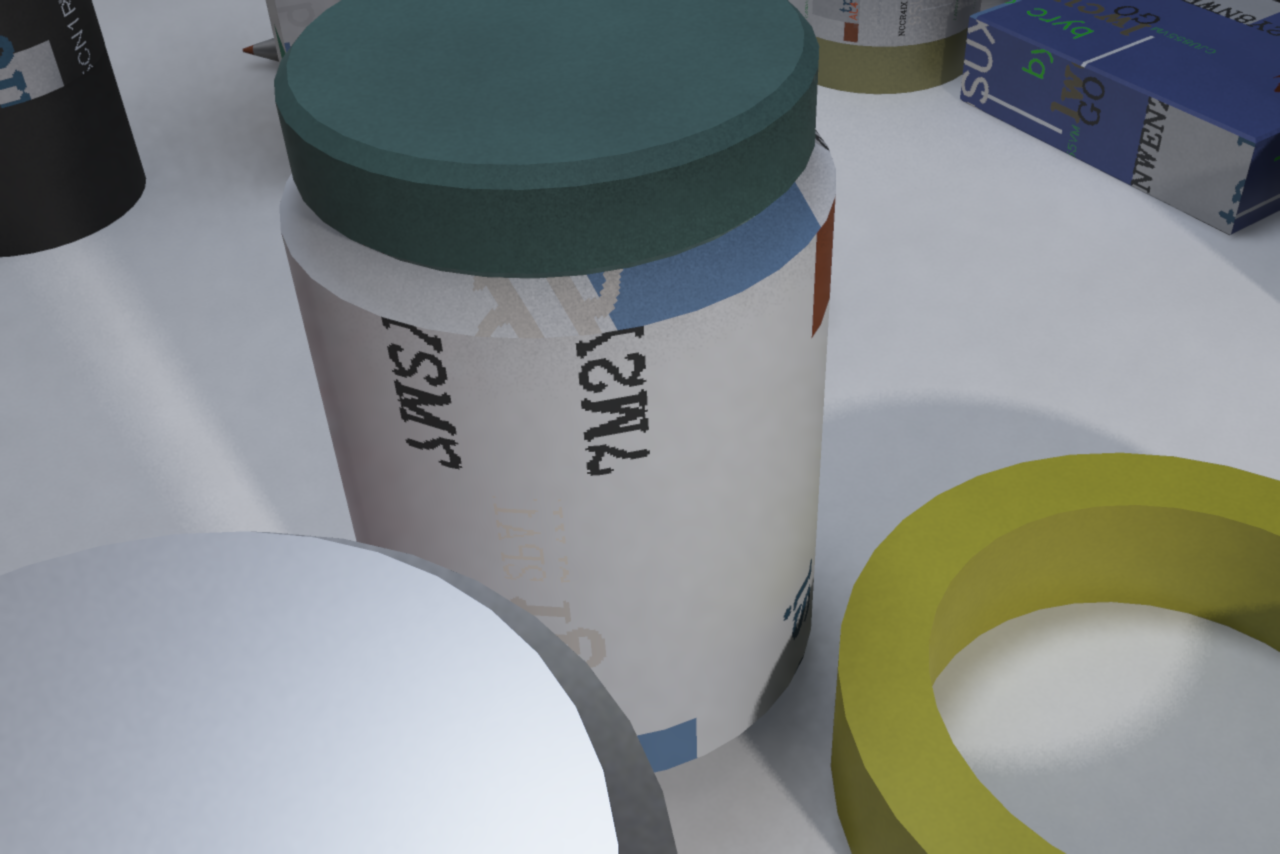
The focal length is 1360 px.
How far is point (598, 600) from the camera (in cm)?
18.8
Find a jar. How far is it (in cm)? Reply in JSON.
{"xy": [579, 321], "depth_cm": 16.0}
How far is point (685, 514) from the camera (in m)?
0.182
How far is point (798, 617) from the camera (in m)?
0.221
